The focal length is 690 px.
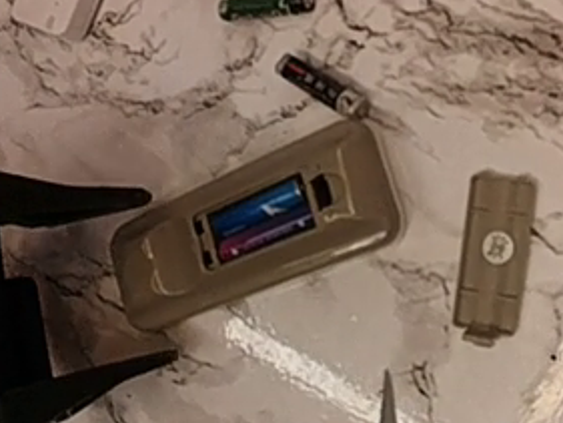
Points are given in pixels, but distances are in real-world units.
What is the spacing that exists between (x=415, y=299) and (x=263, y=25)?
0.133 m

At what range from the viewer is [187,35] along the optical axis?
311 millimetres

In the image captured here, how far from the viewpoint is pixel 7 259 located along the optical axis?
37.2 cm

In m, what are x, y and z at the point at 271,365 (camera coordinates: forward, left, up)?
(0.281, 0.005, -0.063)

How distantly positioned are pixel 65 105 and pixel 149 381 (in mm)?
149

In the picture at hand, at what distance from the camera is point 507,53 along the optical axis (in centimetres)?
23.8

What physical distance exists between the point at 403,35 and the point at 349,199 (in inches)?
2.73

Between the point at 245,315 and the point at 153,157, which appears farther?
the point at 153,157

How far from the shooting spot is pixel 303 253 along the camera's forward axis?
0.253 meters

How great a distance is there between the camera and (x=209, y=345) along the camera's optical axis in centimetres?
29.8

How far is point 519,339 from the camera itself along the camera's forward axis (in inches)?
9.08

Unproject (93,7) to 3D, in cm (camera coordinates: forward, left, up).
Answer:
(33.8, 9.8, 10.5)

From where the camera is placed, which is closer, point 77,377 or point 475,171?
point 475,171

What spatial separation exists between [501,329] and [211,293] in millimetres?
114

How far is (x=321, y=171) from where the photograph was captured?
0.821ft

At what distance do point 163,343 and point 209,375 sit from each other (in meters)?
0.029

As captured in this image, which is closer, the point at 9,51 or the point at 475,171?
the point at 475,171

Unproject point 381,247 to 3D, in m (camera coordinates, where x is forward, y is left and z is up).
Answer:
(0.254, -0.037, -0.013)

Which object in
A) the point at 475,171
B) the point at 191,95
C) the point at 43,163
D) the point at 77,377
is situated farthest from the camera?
the point at 43,163

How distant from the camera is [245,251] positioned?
0.265 m

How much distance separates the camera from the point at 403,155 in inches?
10.08

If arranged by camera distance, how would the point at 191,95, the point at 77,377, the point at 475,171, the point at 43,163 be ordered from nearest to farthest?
the point at 475,171 → the point at 77,377 → the point at 191,95 → the point at 43,163

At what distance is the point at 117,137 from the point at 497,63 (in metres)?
0.183
